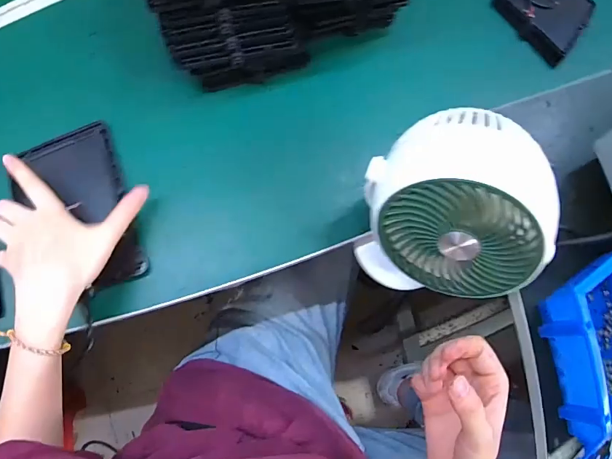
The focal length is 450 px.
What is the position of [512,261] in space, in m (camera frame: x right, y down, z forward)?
(0.152, 0.025, 0.299)

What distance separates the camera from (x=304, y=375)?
0.54 metres

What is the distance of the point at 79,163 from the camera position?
401mm

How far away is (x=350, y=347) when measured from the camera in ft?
3.94

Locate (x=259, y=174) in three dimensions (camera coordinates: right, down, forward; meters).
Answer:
(-0.045, -0.053, 0.434)

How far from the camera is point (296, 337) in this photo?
55.9cm

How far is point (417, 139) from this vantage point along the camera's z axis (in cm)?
31.8

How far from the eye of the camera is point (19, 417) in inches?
10.86

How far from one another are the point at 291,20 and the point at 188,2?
0.09m

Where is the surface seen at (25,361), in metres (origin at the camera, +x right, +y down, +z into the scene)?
(-0.201, 0.107, 0.277)

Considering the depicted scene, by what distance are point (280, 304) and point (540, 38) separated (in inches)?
19.60

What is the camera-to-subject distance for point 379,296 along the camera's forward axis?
1186 mm

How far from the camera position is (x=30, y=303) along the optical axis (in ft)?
0.95

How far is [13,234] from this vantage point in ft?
1.05
